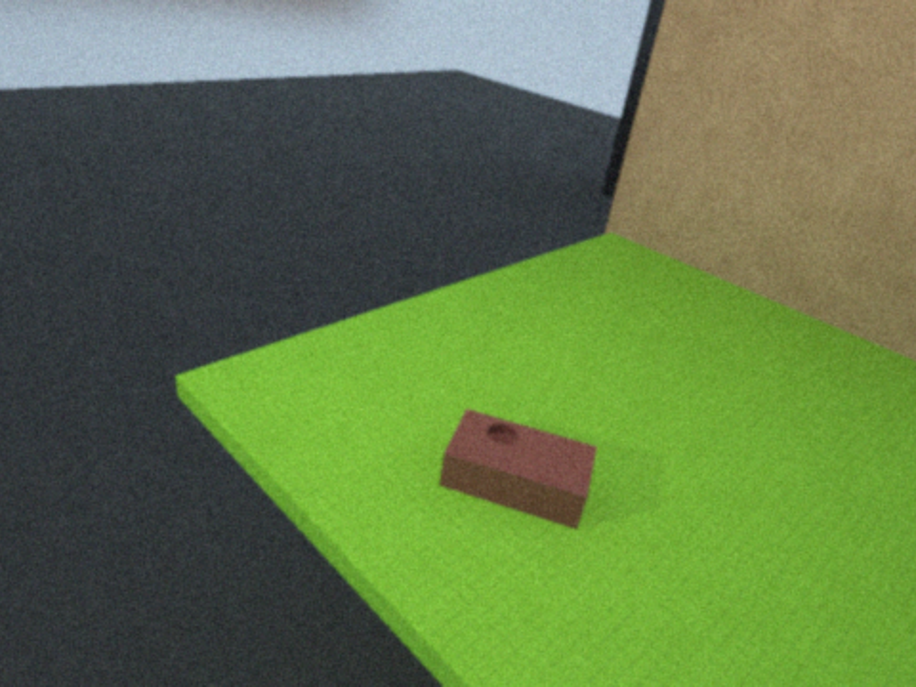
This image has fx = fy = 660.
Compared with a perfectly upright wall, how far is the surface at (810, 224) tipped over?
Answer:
0 degrees.
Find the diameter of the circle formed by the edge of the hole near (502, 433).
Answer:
1.2 in.
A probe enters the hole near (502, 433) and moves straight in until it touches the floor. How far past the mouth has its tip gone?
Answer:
0.4 in.
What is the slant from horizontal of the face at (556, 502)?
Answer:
90 degrees.
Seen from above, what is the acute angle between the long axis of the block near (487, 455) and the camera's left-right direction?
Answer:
17 degrees.
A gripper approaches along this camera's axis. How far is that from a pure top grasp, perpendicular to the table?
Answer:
59 degrees.
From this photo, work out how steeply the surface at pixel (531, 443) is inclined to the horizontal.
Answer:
0 degrees.
